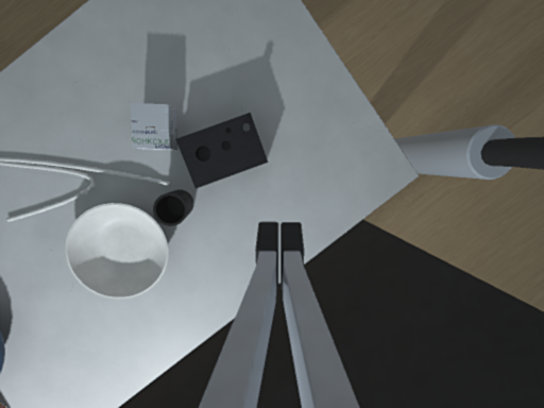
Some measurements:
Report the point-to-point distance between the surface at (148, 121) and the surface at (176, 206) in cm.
13.7

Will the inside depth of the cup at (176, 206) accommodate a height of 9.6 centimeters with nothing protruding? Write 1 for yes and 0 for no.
0

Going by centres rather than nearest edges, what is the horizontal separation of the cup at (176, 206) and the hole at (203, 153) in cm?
9.1

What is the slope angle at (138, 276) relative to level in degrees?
40

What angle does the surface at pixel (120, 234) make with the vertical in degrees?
90

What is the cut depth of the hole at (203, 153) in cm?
2.1

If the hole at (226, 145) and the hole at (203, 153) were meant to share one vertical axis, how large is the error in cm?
3.5

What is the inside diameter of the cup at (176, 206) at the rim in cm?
4.0

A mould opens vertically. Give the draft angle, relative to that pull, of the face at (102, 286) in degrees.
35

